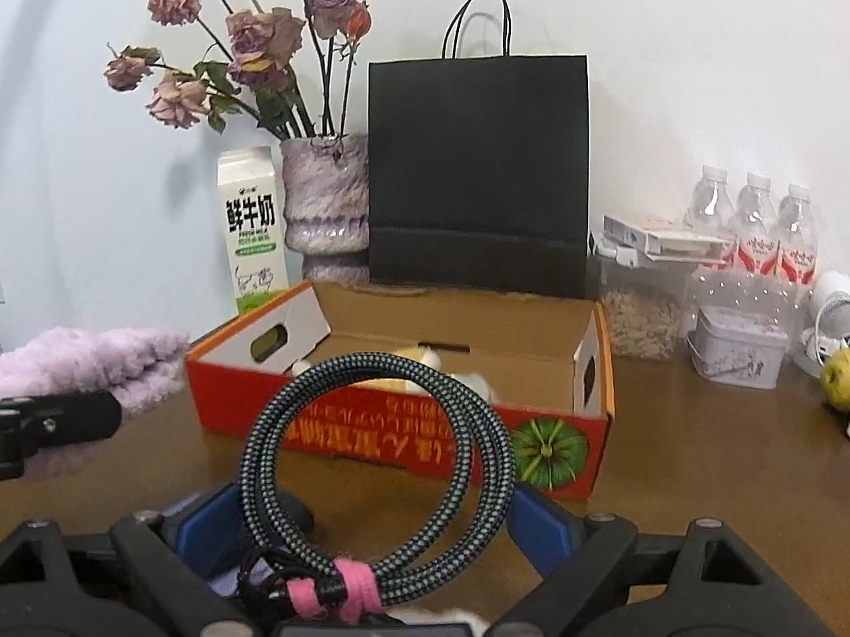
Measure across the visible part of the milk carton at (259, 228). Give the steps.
Physical size ≈ 7.0 cm
Opposite edges: (225, 233), (281, 225)
Size in pixels = √((281 - 225)² + (233 - 225)²) = 57 px
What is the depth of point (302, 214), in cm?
57.8
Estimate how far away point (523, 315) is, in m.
0.499
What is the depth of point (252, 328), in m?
0.473
